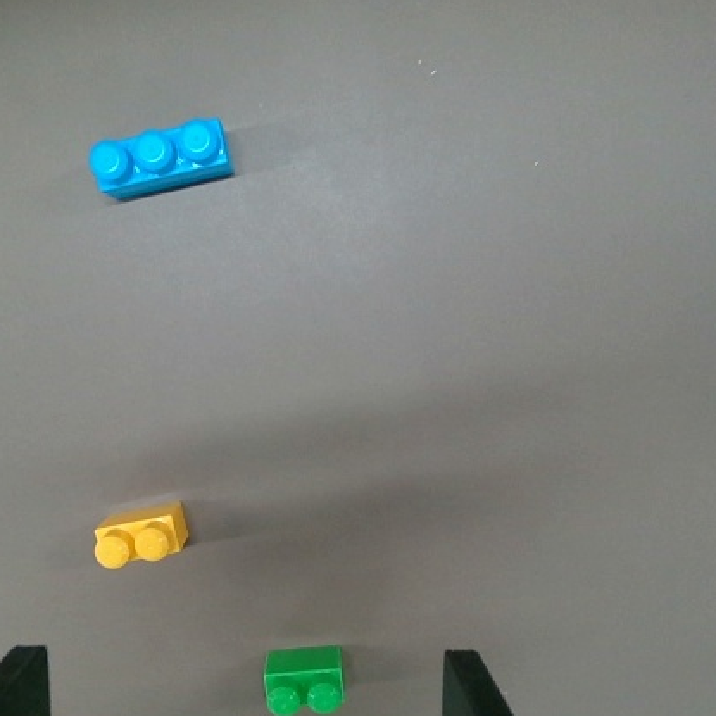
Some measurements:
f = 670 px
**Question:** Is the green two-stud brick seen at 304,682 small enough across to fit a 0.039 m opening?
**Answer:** no

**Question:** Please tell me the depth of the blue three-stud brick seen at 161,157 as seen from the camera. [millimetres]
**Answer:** Its depth is about 458 mm.

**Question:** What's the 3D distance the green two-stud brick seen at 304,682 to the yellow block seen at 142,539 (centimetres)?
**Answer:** Just about 17.4 cm.

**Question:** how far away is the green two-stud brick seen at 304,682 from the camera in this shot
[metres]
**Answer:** Somewhere near 0.532 m.

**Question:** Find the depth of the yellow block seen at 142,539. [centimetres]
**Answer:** 50.0 cm.

